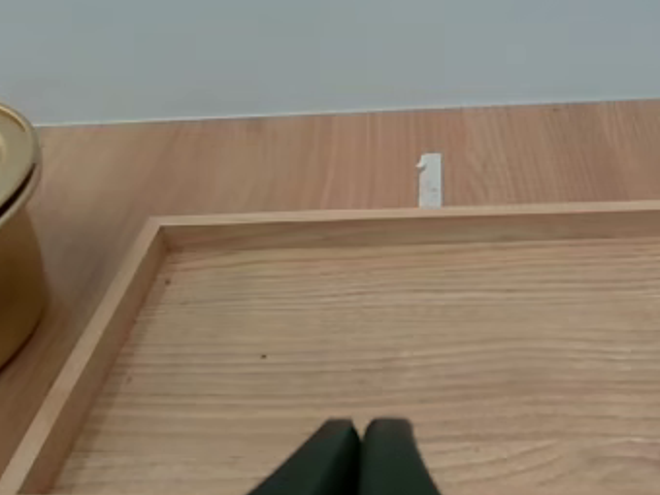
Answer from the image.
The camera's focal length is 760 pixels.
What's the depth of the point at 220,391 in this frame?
294 millimetres
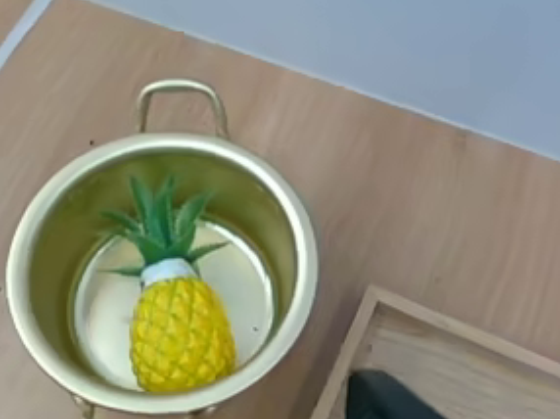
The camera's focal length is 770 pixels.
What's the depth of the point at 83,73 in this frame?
557 millimetres
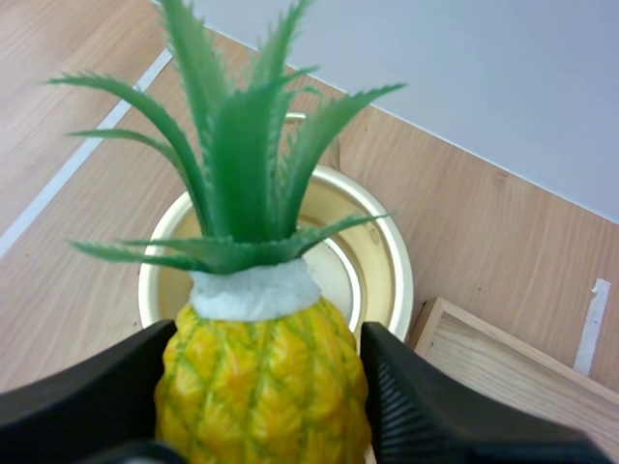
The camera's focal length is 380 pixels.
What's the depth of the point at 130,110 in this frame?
388 millimetres
